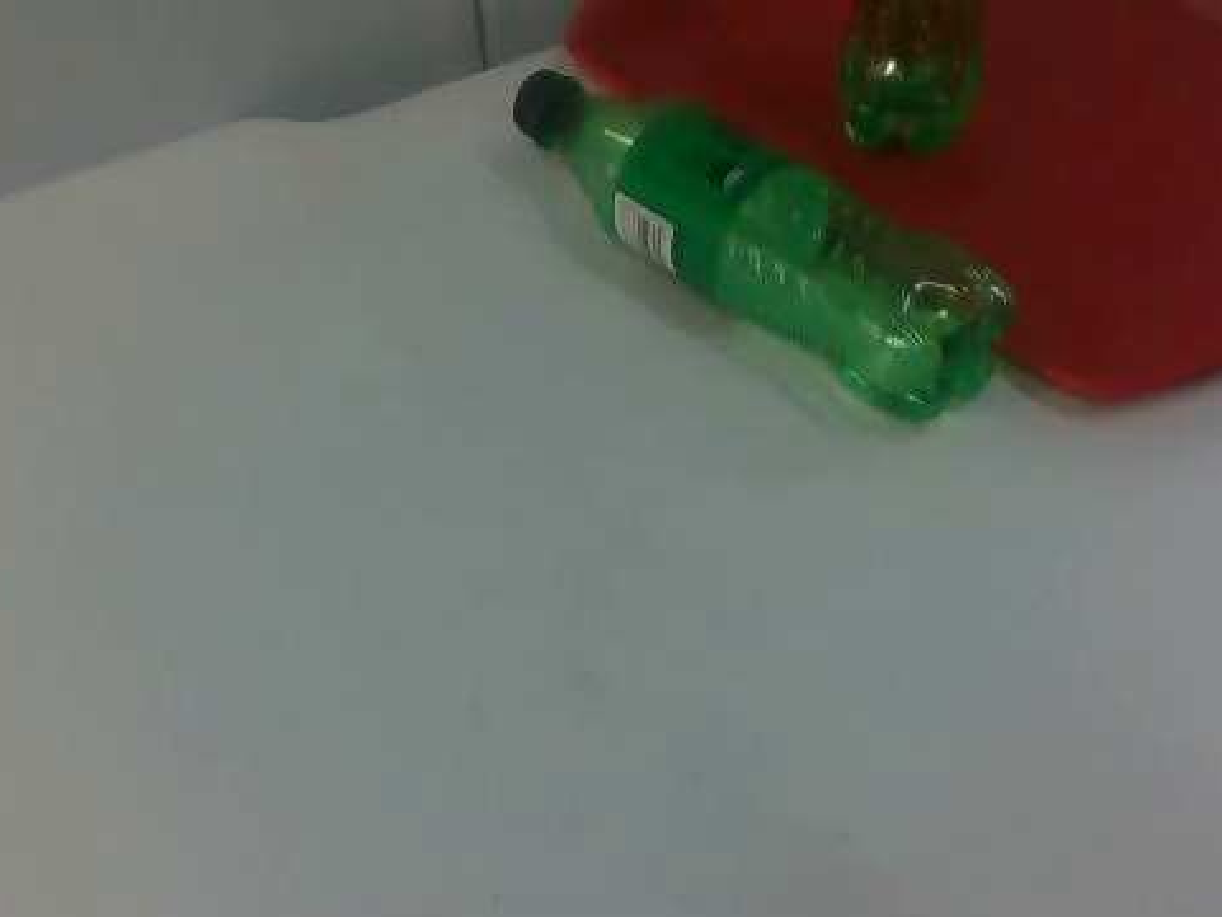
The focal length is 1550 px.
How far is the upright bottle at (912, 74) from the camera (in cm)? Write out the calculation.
Physical size ≈ 5.6 cm
Opposite edges: (842, 70), (979, 79)
Apparent size = √((979 - 842)² + (79 - 70)²) = 137 px
Depth = focal length × physical size / apparent size = 1550 × 5.6 / 137 = 63.4 cm
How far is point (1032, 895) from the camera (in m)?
0.44
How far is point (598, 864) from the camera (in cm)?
45.8
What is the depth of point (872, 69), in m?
0.66
